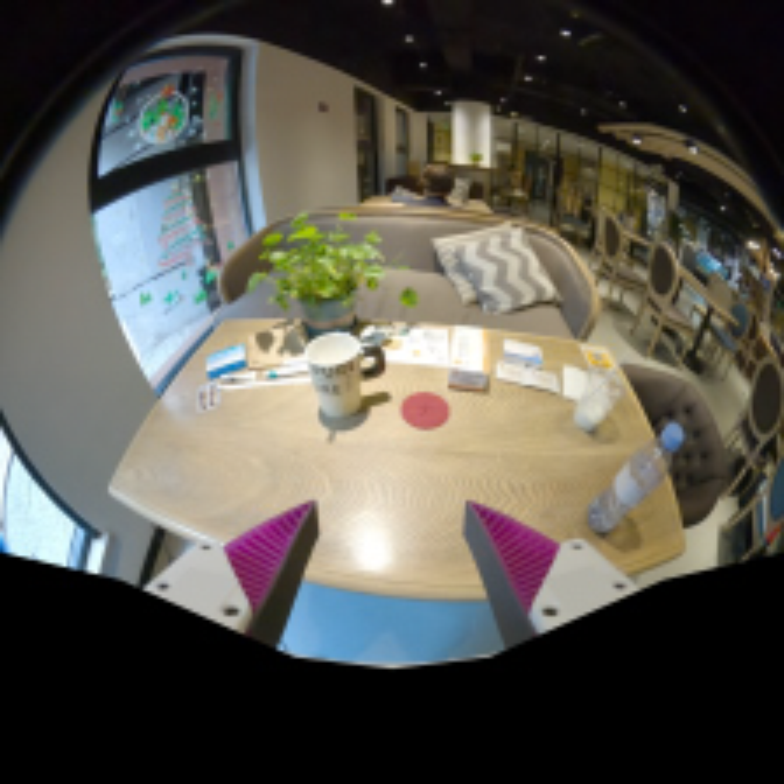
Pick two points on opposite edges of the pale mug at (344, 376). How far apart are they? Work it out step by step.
Physical size ≈ 14.0 cm
Edges: (344, 334), (344, 414)
Size in the image = 414 - 334 = 80 px
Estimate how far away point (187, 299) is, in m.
1.28
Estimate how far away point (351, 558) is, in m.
0.36
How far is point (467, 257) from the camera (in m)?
1.28
